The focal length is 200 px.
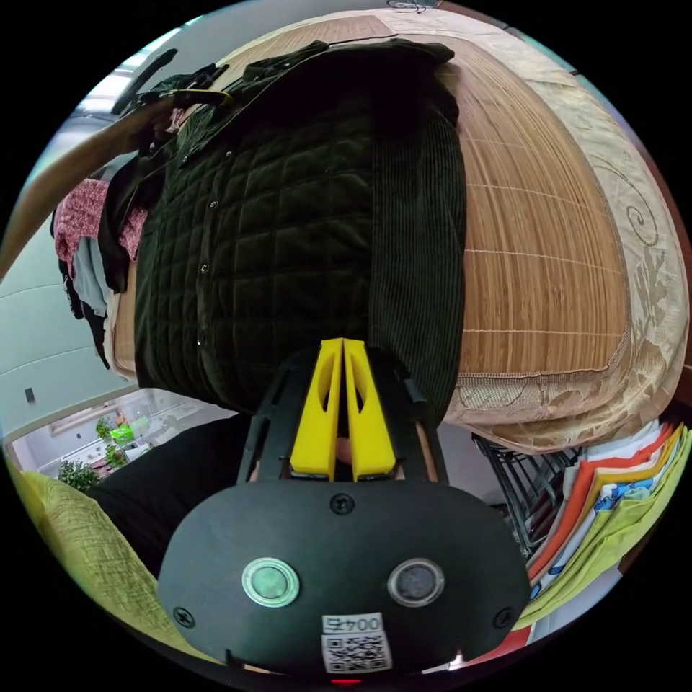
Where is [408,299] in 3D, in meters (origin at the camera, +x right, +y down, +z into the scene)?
(0.049, -0.040, 0.155)

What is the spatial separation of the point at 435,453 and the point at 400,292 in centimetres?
12.7

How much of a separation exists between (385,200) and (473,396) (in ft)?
0.630

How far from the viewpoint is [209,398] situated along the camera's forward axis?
0.894 feet

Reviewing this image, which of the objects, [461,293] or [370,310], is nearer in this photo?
[461,293]

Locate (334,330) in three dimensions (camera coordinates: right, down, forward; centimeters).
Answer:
(-1.3, -1.7, 18.2)

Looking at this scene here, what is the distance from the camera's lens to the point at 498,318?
0.144 m

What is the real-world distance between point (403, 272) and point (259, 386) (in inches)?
7.59

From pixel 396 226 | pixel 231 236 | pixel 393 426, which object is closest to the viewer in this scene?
pixel 393 426

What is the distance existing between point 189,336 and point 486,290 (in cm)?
36.9

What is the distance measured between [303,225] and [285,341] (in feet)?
0.380

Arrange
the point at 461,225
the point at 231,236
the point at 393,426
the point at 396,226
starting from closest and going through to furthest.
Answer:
the point at 393,426 → the point at 461,225 → the point at 396,226 → the point at 231,236

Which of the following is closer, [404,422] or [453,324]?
[404,422]

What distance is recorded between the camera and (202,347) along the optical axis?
0.226m

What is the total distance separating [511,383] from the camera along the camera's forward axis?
145 mm

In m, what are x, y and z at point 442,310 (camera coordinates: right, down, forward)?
(0.071, -0.029, 0.140)

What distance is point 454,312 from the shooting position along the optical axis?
0.135 metres

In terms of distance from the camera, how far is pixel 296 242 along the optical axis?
0.176 meters

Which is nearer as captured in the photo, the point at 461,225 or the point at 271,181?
the point at 461,225

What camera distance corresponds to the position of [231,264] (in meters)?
0.200

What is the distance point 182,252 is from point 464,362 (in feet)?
1.352

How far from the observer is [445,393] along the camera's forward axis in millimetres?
151

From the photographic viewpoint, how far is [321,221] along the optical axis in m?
0.166
